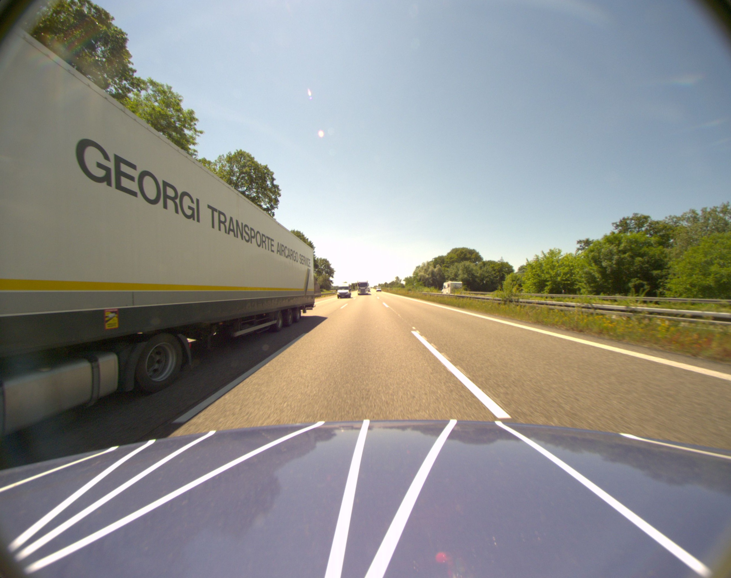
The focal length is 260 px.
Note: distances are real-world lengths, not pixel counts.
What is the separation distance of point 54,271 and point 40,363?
0.92 meters

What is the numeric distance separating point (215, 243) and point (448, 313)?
1292cm

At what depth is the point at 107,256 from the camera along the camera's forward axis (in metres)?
3.23

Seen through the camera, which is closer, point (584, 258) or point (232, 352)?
point (232, 352)

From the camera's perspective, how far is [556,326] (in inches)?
364

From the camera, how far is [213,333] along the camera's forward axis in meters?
5.89

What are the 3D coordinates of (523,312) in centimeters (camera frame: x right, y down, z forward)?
(751, 97, 1231)

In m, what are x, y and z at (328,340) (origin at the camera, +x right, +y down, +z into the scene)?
(-1.26, 1.57, 8.37)

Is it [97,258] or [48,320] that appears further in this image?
[97,258]

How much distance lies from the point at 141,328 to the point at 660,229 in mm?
102997

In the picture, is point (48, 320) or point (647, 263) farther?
point (647, 263)

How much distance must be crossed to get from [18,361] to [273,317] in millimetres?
6584

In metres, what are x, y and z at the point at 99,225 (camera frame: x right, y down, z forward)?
(-3.27, -0.81, 3.14)

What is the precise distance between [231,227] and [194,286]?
1.95m

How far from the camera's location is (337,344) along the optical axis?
7718 millimetres

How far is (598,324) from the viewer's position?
7871 mm

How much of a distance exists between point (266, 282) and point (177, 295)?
148 inches

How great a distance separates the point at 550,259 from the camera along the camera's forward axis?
149 feet

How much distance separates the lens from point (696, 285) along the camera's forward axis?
24315 millimetres

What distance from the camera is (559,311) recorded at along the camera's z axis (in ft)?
34.8

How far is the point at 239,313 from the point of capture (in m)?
6.38

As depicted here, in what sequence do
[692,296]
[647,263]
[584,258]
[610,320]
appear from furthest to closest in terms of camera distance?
[584,258] > [647,263] > [692,296] > [610,320]

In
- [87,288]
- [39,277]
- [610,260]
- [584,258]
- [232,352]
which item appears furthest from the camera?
[584,258]
